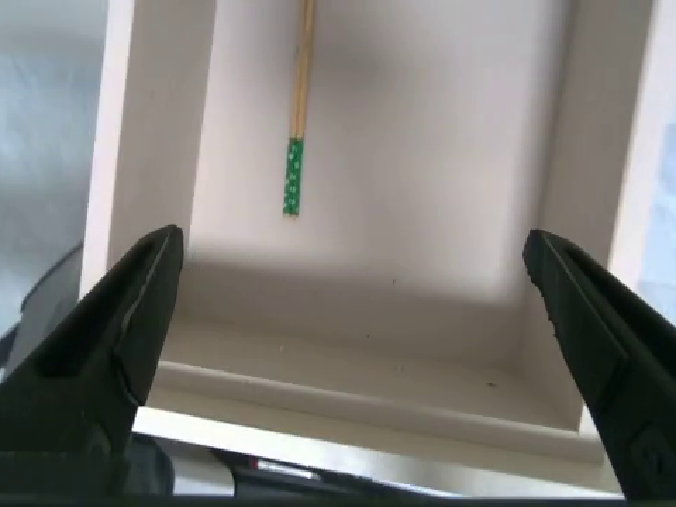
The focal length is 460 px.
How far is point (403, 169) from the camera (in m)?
0.427
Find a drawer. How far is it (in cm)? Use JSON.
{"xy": [361, 324], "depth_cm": 42.9}
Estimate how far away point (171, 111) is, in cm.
39.0
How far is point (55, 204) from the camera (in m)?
0.840
